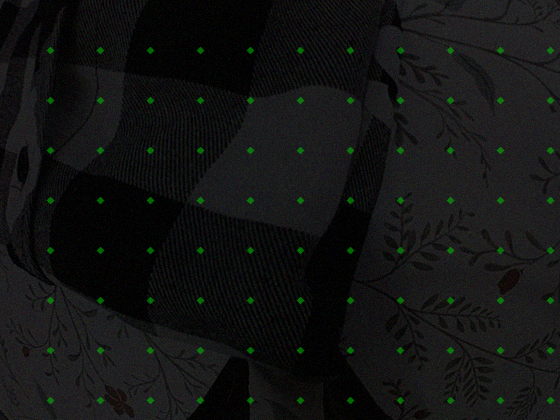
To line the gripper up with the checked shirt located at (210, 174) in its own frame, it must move 63 mm up.
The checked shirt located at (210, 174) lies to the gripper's left.
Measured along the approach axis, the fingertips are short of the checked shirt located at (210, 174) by 9 mm.
